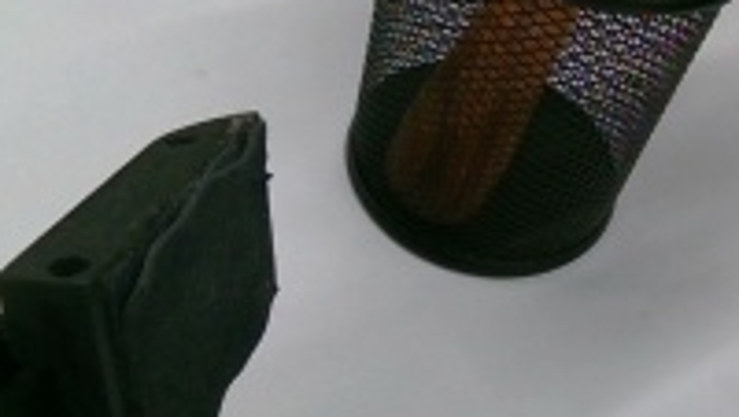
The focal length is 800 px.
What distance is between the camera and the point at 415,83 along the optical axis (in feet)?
0.612

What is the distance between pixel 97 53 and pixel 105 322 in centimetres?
20.3

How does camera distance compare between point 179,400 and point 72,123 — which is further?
point 72,123

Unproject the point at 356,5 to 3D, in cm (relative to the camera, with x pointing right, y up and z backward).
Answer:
(-0.4, 7.2, -28.7)

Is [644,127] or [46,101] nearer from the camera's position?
[644,127]

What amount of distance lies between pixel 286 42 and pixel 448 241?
0.096m

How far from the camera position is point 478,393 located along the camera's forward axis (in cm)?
19.9

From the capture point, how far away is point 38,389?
74 millimetres

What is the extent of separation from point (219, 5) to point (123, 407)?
0.223m

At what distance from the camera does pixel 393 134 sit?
8.08 inches

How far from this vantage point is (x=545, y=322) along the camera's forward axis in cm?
21.3

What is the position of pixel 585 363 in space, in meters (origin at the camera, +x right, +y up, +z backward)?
(0.057, -0.041, -0.206)

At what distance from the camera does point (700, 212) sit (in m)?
0.244

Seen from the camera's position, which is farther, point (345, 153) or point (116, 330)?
point (345, 153)

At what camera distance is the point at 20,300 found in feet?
0.239

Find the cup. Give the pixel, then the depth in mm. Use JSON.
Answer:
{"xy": [556, 31], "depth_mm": 153}

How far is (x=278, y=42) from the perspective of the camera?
0.887ft

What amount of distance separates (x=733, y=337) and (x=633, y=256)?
0.120ft
